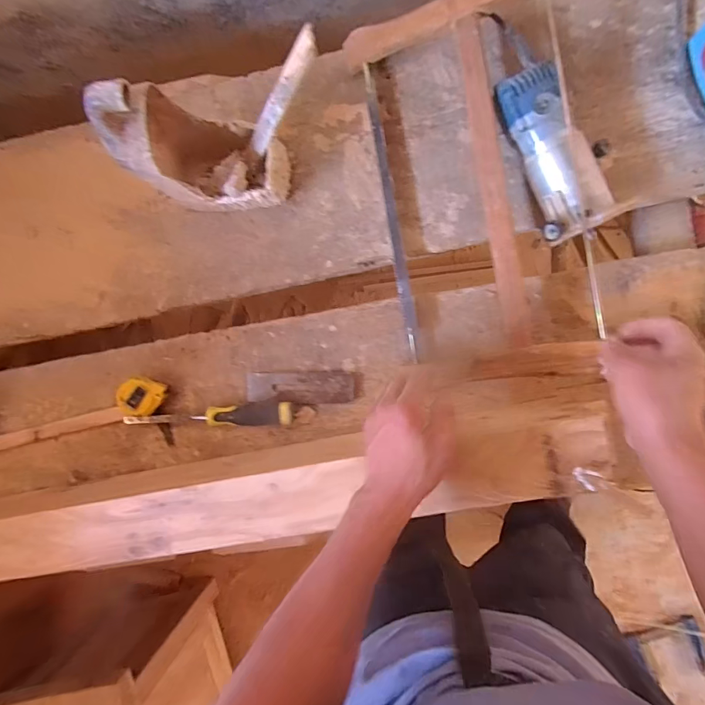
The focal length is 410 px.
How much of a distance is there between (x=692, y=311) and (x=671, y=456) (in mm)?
315

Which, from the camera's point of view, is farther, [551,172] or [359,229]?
[359,229]

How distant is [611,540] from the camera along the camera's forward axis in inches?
47.53

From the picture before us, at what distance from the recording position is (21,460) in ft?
2.34

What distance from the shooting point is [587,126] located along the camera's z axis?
53.8 centimetres

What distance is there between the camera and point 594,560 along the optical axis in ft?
4.08

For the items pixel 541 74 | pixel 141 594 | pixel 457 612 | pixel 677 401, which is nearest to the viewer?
pixel 677 401

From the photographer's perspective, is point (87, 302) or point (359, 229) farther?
point (87, 302)

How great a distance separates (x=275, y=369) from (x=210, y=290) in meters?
0.15

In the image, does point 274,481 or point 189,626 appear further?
point 189,626

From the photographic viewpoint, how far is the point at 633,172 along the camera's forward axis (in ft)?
1.75

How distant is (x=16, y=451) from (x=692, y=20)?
1187 millimetres

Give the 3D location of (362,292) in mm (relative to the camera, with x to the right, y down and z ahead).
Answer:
(30, -186, 1254)

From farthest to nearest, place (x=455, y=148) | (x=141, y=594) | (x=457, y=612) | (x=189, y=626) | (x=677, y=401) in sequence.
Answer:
1. (x=141, y=594)
2. (x=189, y=626)
3. (x=455, y=148)
4. (x=457, y=612)
5. (x=677, y=401)

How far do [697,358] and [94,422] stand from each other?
801 mm

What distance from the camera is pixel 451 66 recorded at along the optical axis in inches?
21.66

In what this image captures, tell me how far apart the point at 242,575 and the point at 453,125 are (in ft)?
4.73

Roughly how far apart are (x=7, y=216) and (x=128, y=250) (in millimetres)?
187

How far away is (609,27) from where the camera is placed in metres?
0.53

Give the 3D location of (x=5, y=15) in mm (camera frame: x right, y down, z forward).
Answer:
(-504, -490, 589)

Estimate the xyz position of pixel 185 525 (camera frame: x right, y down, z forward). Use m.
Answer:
(-0.204, 0.212, 0.497)

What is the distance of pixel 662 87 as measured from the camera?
20.55 inches

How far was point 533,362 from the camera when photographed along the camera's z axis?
48.8 centimetres
